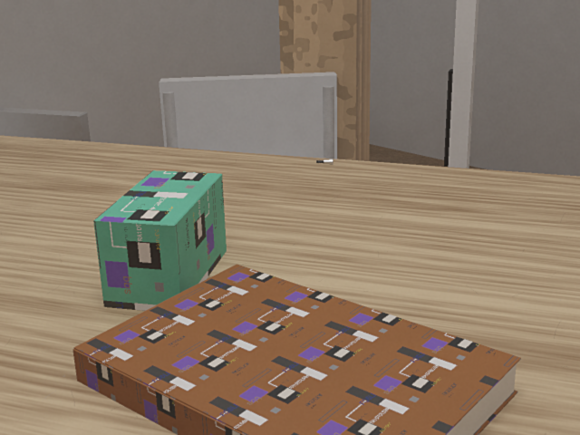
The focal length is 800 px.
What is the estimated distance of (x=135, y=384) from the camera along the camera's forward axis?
18.85 inches

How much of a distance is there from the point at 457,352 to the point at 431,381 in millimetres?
39

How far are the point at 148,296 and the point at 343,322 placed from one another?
15.8 cm

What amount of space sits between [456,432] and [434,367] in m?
0.051

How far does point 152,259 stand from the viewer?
0.592 meters

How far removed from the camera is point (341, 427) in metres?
0.431

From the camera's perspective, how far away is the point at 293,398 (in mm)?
456

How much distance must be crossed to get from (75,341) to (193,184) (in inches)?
6.44

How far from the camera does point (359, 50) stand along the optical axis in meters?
1.930

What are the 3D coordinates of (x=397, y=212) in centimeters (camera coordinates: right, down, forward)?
(10.5, -0.5, 79.0)

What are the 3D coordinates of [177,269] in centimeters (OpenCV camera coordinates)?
(-8.3, 3.8, 59.0)

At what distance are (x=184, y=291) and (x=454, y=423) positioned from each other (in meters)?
0.231

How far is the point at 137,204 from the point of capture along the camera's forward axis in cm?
61.8

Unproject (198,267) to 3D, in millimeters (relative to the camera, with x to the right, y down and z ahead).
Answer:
(-73, 40, 635)

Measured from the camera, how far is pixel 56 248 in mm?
726

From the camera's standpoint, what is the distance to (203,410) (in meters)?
0.447

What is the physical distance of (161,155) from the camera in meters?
0.990

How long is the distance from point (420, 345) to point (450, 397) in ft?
0.187
